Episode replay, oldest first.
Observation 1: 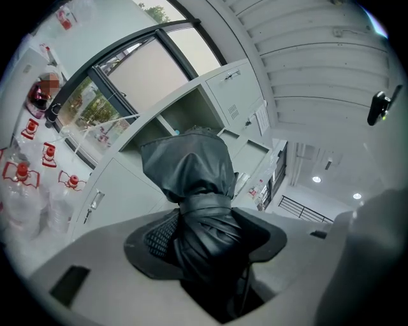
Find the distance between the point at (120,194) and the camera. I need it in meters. About 0.298 m
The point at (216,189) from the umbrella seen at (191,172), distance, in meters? About 0.030 m
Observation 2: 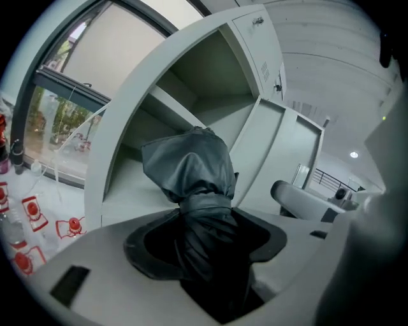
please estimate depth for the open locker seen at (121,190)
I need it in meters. About 0.150 m
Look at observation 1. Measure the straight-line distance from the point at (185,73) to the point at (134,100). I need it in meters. About 0.659 m
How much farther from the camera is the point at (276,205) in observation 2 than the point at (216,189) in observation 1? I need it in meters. 0.127 m
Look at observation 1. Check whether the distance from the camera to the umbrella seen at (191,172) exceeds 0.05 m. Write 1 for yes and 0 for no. 1
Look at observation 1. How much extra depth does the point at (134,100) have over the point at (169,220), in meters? About 0.682 m
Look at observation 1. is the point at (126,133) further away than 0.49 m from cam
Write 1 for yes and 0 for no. 0
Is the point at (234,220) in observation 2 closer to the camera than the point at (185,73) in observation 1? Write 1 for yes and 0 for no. 1
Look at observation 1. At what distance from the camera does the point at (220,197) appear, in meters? About 0.097 m
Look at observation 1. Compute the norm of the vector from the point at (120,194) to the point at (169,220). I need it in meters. About 0.377 m
